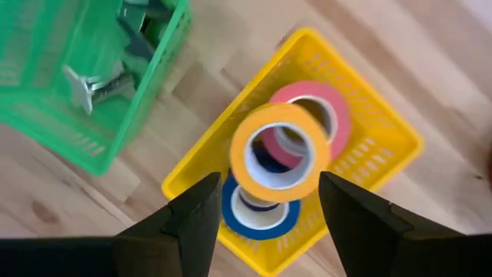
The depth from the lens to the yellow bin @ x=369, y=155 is 19.4 centimeters.
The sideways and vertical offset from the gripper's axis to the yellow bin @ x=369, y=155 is 8.2 centimeters right and 2.4 centimeters down.
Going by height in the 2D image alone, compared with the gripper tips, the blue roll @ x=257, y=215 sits lower.
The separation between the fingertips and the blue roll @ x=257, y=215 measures 10.2 centimeters.
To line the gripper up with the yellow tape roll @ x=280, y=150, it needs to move 1.0 centimeters right.
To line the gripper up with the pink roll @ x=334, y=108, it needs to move 4.5 centimeters right.
